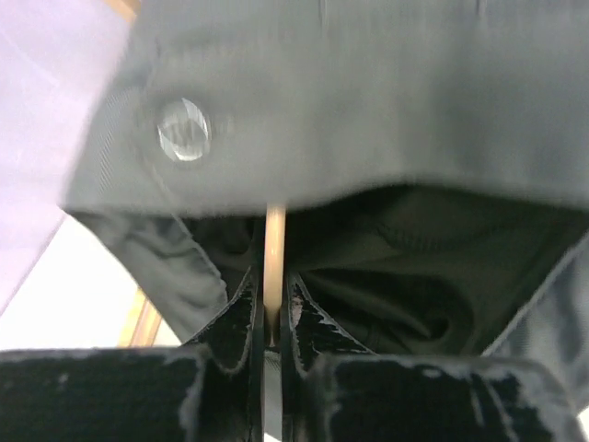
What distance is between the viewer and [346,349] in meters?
0.076

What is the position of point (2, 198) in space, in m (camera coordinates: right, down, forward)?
(-0.359, -0.028, 0.471)

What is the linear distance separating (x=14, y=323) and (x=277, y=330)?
60.1 centimetres

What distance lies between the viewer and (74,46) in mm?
446

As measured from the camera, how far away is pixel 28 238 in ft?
1.719

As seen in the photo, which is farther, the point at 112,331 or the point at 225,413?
the point at 112,331

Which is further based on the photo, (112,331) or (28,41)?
(112,331)

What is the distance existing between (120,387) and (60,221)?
60.5 centimetres

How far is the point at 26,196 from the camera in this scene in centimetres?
49.2

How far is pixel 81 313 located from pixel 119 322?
64mm

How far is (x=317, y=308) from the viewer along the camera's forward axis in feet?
0.327

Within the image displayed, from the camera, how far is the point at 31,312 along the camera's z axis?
0.527 metres

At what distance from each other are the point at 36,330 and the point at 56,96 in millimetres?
307

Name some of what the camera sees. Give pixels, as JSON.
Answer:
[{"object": "hanger", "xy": [273, 244]}, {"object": "metal snap", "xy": [183, 129]}]

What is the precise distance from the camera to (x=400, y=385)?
32mm

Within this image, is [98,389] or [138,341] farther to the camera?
[138,341]

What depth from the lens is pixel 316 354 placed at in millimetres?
71

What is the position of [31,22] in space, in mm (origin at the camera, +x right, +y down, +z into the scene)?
(-275, -208, 403)
